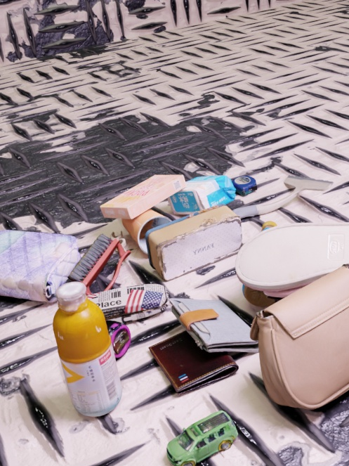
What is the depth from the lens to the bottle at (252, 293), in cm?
111.5
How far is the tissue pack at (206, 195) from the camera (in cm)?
132.7
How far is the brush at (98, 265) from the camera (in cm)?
112.3
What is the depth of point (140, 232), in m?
1.20
